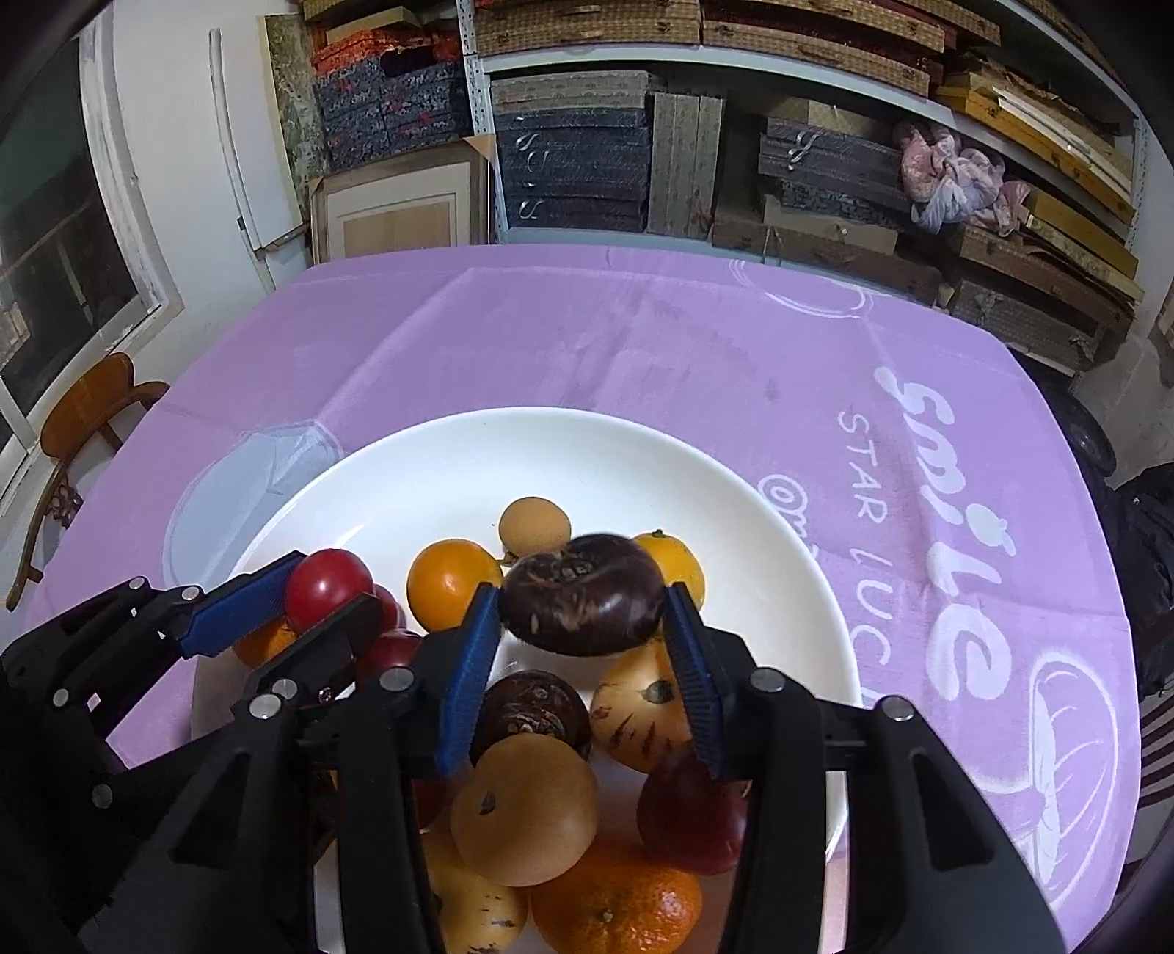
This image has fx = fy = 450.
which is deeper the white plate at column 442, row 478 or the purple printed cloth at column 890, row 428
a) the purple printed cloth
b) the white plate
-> a)
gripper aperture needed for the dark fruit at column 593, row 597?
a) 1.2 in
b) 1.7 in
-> b)
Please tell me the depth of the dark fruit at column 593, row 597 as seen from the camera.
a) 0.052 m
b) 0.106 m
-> b)
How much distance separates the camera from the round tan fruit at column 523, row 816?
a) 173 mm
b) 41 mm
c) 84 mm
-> c)
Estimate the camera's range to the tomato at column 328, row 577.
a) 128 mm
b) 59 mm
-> a)
